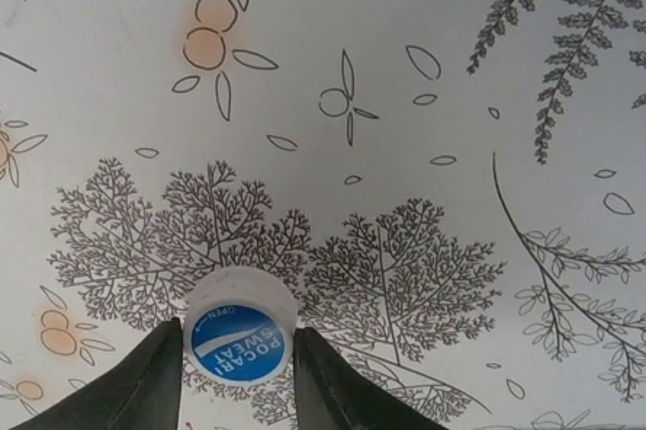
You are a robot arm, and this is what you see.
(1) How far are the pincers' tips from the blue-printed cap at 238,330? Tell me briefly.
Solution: Around 6 mm, I'd say.
